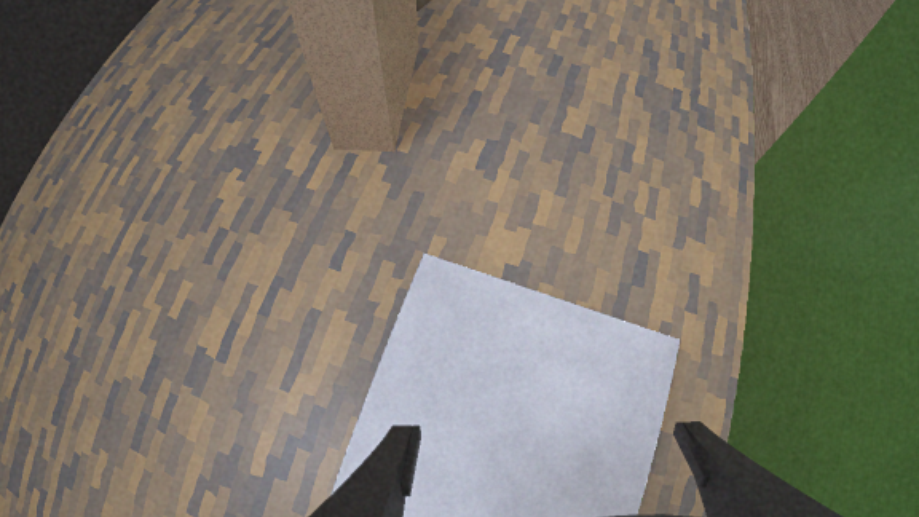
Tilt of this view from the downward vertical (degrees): 23°
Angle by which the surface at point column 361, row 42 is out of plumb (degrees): 0°
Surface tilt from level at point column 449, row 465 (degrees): 0°
